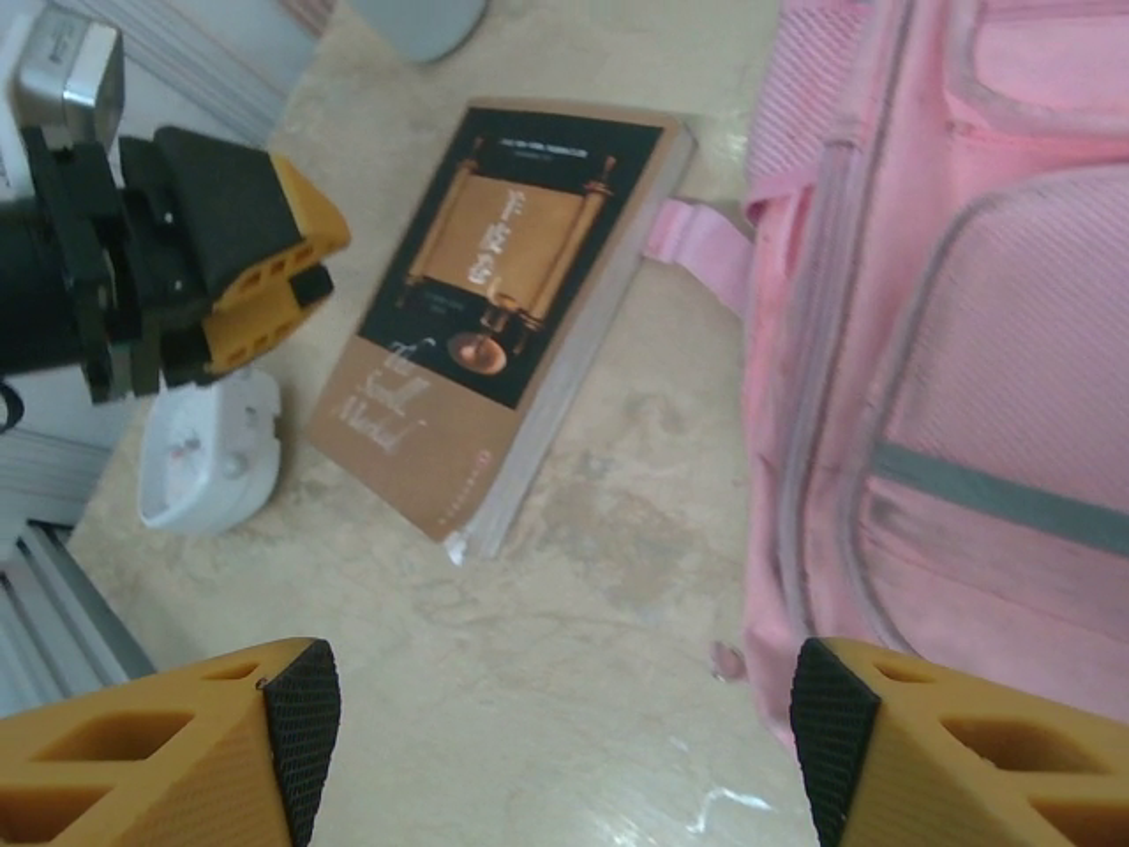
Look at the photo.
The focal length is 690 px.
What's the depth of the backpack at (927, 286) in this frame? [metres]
0.188 metres

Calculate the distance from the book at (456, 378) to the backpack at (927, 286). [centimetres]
20.8 centimetres

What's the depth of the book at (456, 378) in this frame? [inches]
13.0 inches

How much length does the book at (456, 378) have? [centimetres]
21.8 centimetres

